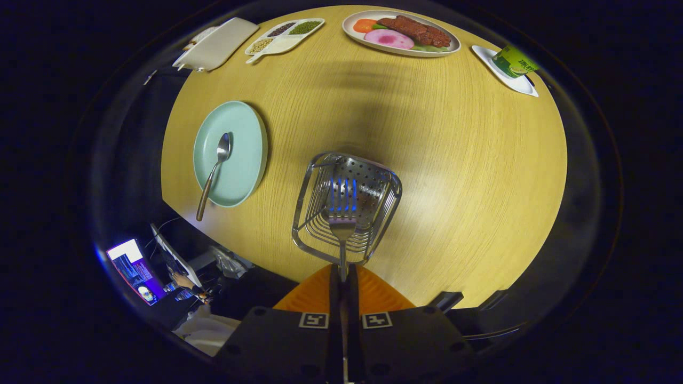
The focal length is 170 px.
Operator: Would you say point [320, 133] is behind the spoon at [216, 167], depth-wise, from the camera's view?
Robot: Nope
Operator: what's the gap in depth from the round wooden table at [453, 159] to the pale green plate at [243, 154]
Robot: 56 mm
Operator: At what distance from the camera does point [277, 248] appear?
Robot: 287 mm
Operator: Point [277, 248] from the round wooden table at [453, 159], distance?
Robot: 324 mm
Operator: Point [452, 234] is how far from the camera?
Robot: 214 mm
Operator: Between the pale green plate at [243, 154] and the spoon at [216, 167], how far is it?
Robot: 80 mm
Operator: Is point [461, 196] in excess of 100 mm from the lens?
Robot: Yep
